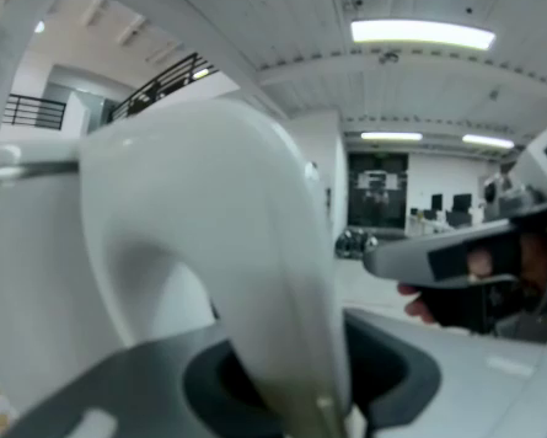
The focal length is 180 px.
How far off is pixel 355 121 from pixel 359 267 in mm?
2993

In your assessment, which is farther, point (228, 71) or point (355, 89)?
point (355, 89)

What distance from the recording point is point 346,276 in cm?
249.0

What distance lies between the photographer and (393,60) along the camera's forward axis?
3.841 feet

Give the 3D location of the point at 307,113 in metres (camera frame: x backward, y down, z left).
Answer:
(-3.165, -1.983, -0.593)

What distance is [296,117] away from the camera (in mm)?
3262

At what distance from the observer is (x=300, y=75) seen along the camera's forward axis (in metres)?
1.95

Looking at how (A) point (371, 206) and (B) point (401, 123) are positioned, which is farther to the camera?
(A) point (371, 206)

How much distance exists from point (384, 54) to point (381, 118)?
238.3cm

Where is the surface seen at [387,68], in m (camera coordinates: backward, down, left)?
(-1.611, -1.869, -1.311)

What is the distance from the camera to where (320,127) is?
10.136 ft

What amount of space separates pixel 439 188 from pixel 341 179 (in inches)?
127.31

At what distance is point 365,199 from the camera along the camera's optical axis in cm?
494.6

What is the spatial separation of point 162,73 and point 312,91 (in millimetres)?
3471

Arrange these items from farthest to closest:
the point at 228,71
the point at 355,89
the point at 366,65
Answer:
1. the point at 355,89
2. the point at 228,71
3. the point at 366,65

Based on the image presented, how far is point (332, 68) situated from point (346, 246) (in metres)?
2.88

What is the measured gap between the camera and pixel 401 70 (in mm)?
1649

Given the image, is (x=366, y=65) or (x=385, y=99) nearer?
(x=366, y=65)

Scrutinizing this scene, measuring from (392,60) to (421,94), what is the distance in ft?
4.97

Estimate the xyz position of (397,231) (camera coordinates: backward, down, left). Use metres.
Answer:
(-4.602, 0.383, -3.558)

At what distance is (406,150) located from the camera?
401.9cm

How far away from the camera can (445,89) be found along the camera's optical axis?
5.432 ft

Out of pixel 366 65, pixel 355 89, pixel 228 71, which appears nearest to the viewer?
pixel 366 65
